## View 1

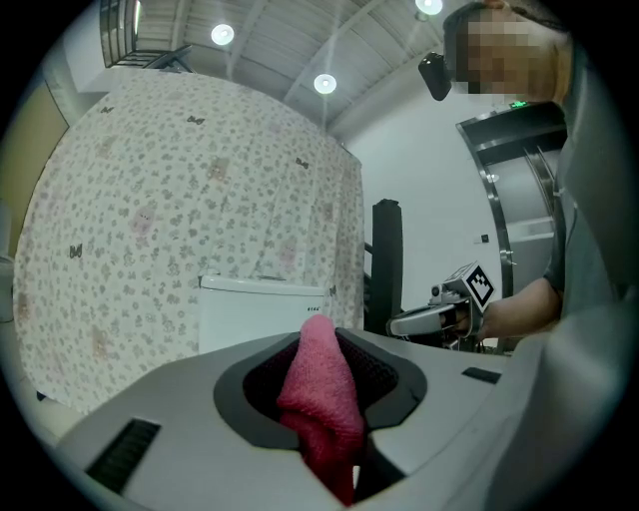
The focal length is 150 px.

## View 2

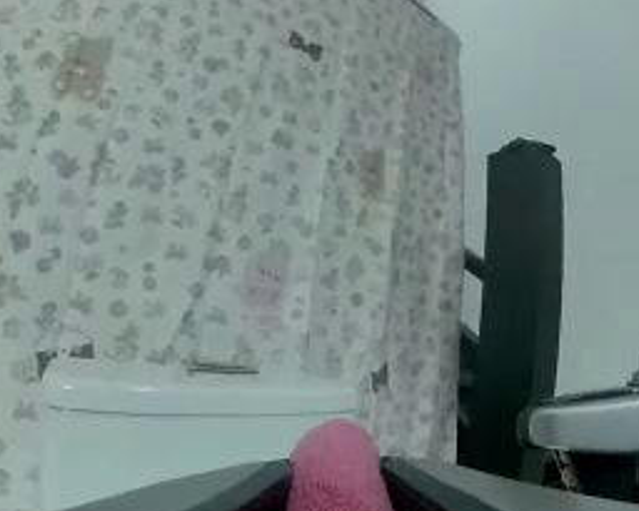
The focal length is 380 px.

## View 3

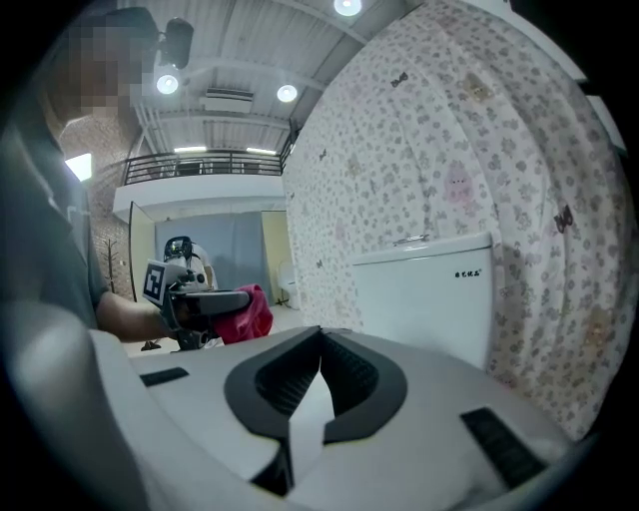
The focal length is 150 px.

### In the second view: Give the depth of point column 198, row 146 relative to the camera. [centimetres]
Roughly 62.0 centimetres.

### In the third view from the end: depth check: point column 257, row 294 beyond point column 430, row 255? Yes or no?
No.

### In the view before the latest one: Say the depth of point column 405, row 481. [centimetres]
Somewhere near 8.9 centimetres.

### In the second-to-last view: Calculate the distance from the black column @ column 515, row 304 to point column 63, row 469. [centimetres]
The distance is about 91.2 centimetres.

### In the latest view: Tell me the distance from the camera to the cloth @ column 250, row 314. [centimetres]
It's 20.3 centimetres away.

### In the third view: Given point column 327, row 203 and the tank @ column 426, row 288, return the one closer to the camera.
The tank @ column 426, row 288, it seems.

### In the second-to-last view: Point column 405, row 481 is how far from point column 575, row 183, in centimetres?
They're about 235.6 centimetres apart.

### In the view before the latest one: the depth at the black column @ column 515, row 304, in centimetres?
The depth is 84.3 centimetres.

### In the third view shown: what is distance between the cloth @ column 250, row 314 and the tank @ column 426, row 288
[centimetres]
Around 33.5 centimetres, point to point.

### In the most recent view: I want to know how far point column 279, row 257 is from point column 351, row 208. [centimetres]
About 215.6 centimetres.

